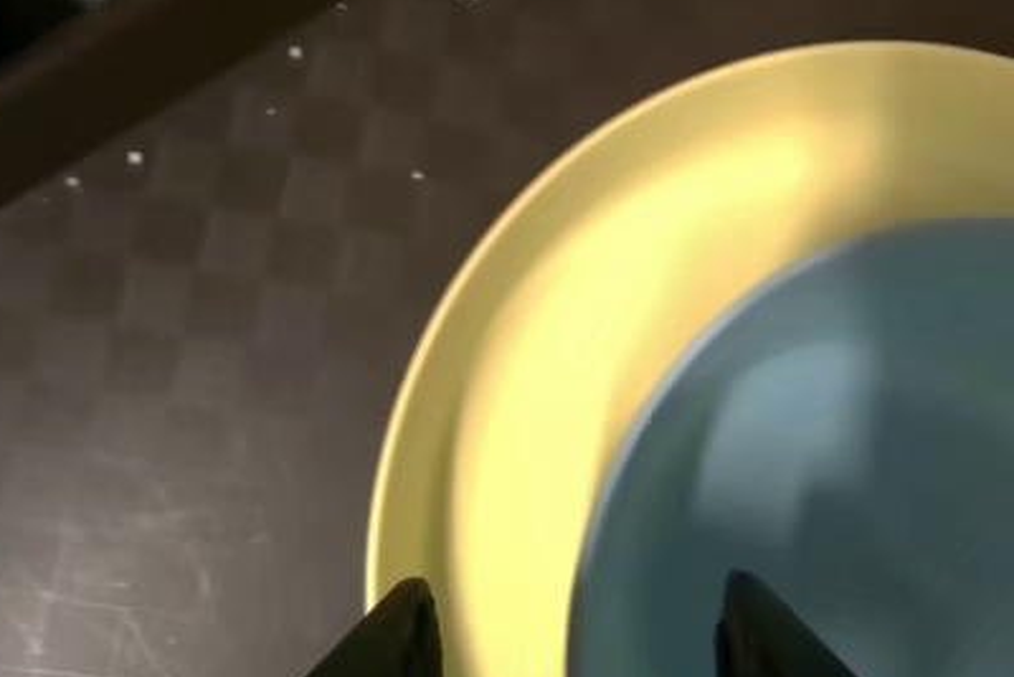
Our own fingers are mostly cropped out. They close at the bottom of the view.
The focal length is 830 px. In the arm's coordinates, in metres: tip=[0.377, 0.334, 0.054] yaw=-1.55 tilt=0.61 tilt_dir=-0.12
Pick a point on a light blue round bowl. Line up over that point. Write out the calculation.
Light blue round bowl: at (989, 434)
Where the gripper would land: (534, 590)
Offset right in the image ≈ 0.084 m
Offset up in the image ≈ 0.028 m
Image right, in the arm's axes = (cos(yaw), sin(yaw)) = (cos(-1.55), sin(-1.55)) = (0.021, -1.000)
Image up, in the arm's axes = (-sin(yaw), cos(yaw)) = (1.000, 0.021)
Move = offset right × image right + offset up × image up = 0.084 × (0.021, -1.000) + 0.028 × (1.000, 0.021) = (0.030, -0.083) m
Target = tip + move = (0.377, 0.334) + (0.030, -0.083) = (0.407, 0.251) m
Distance to move = √(0.030² + (-0.083)²) = 0.088 m
Already lined up (within 0.02 m)? 0.088 ≥ 0.02, so no
